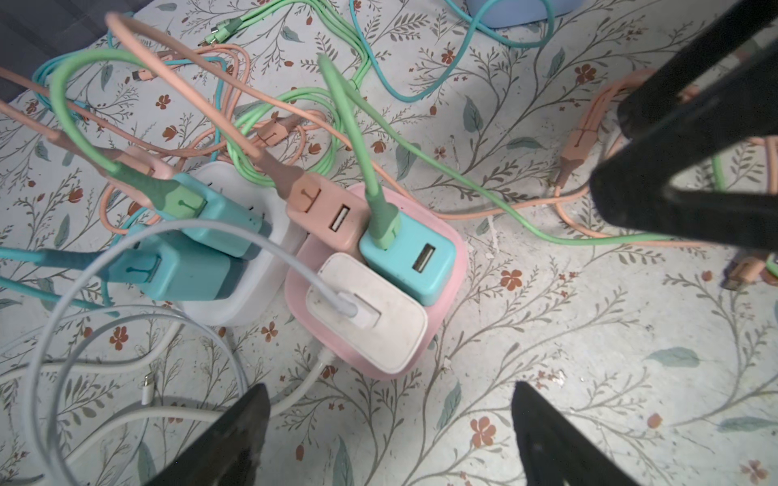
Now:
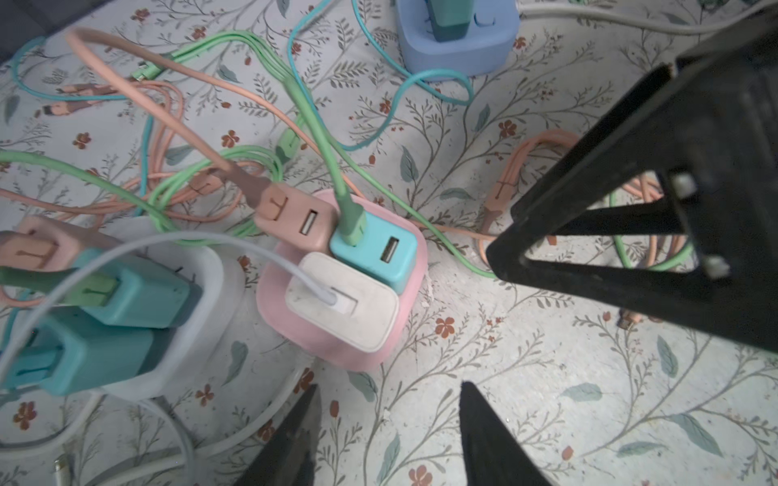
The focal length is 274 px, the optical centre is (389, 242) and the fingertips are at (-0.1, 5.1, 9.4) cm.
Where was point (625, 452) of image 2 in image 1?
[728, 427]
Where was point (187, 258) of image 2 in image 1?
[257, 198]
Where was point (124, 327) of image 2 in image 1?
[208, 247]
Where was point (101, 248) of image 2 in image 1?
[189, 175]
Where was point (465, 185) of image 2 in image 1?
[535, 134]
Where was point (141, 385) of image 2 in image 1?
[217, 310]
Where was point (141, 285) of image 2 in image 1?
[224, 206]
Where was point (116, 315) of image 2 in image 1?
[202, 234]
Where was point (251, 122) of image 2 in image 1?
[312, 79]
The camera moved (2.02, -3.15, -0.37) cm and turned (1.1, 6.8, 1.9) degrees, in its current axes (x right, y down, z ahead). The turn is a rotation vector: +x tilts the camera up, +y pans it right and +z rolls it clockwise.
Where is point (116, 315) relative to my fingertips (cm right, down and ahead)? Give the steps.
In image 1: (202, 234)
Lens distortion: small
Corrected for the turn = (202, 234) rotated by (-1.1, -6.8, -1.9) degrees = (150, 246)
Disparity in y = 246 - 315 = -69 px
Pixels from centre = 246 - 242 = 4 px
Depth = (focal length * move down - pixels from centre * move ahead) / disparity = (274 * (-3.15) - 4 * (-0.37)) / (-69) = (-863.1 - (-1.48)) / (-69) = -861.62 / (-69) = 12.5 cm
Right of the camera = (x - centre x) * depth / focal length = (116 - 389) * 12.5 / 274 = -12.5 cm
Down from the camera = (y - centre y) * depth / focal length = (315 - 242) * 12.5 / 274 = 3.3 cm
From the fingertips = (right, down, depth) - fingertips = (-12.5, 3.3, 12.5) - (-0.1, 5.1, 9.4) = (-12.4, -1.8, 3.1) cm
Between the fingers? no
